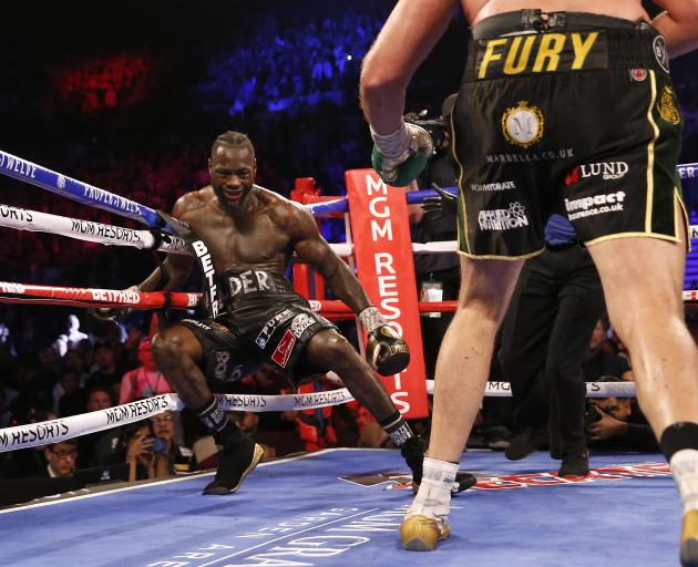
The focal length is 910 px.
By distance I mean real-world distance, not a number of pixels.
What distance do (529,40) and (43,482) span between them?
4.94 ft

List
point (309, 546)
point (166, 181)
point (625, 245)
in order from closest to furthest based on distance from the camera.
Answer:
1. point (625, 245)
2. point (309, 546)
3. point (166, 181)

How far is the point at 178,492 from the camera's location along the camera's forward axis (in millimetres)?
2012

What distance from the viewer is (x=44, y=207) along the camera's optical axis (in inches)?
326

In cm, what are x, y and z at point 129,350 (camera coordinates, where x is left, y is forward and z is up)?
(128, 533, -39)

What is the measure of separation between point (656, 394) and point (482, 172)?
1.34ft

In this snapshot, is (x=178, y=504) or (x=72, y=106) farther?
(x=72, y=106)

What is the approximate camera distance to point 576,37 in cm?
117

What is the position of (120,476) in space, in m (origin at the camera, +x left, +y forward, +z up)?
(0.62, 2.46, -0.52)

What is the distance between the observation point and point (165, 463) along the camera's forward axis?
2.76 metres

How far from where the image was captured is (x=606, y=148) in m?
1.15

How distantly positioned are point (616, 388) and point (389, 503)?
100cm

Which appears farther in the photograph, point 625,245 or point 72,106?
point 72,106

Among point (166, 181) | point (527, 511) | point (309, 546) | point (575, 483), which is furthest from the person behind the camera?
point (166, 181)

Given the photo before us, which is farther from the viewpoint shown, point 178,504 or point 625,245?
point 178,504

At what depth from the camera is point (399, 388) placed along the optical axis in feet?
9.18

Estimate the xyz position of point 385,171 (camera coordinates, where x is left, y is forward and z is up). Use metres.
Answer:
(-0.05, 1.39, 0.17)

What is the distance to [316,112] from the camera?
7.81 meters

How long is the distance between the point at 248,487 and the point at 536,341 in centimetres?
94

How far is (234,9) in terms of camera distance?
8734 mm

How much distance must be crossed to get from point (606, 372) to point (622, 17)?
2244mm

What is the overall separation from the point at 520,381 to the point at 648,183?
1.55 meters

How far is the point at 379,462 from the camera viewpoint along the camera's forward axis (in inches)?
101
